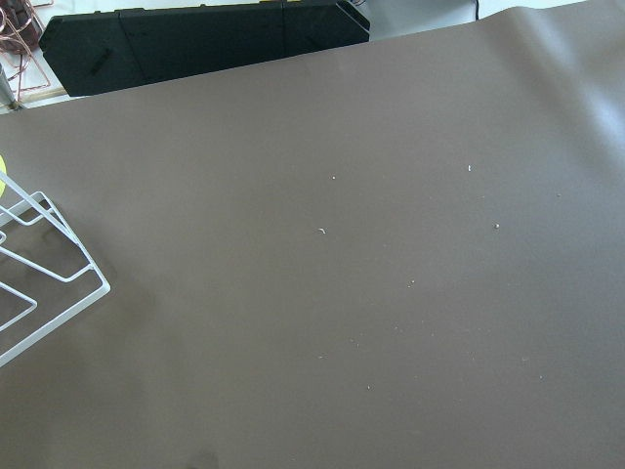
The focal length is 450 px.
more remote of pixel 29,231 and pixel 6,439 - Pixel 29,231
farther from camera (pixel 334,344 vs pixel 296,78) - Pixel 296,78
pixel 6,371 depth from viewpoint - 39.7 centimeters
